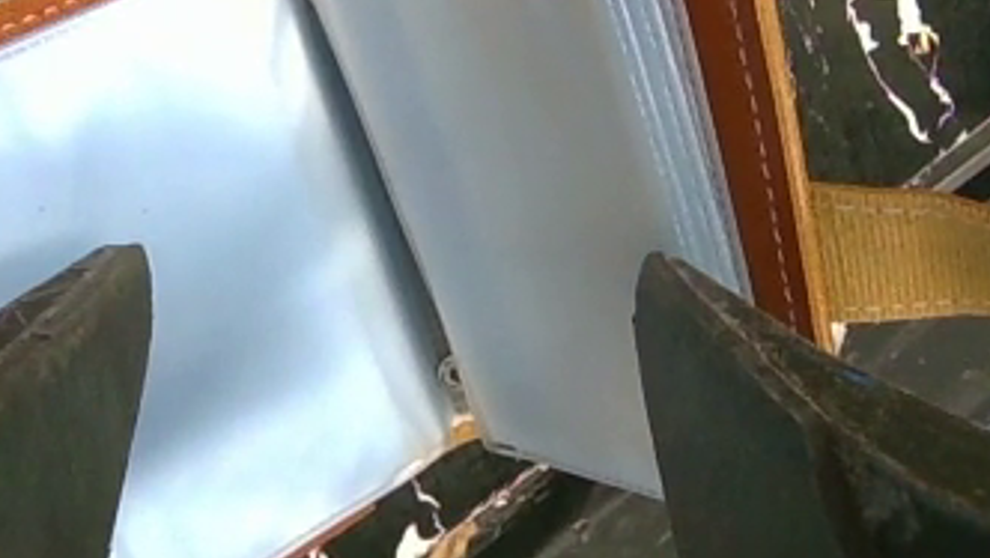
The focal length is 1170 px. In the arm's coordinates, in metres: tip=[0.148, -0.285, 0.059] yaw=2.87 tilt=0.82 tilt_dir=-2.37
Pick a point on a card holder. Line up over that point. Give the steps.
Card holder: pixel (341, 132)
Going straight down, the gripper lands at: (279, 215)
Error right in the image: about 0.010 m
Error up in the image: about 0.012 m
Image right, in the arm's axes = (cos(yaw), sin(yaw)) = (cos(2.87), sin(2.87)) = (-0.963, 0.268)
Image up, in the arm's axes = (-sin(yaw), cos(yaw)) = (-0.268, -0.963)
Move = error right * image right + error up * image up = 0.010 * (-0.963, 0.268) + 0.012 * (-0.268, -0.963) = (-0.013, -0.009) m
Goal = tip + move = (0.148, -0.285) + (-0.013, -0.009) = (0.135, -0.294) m
Distance to move = sqrt((-0.013)^2 + (-0.009)^2) = 0.016 m
Already lined up (within 0.02 m)? 0.016 < 0.02, so yes
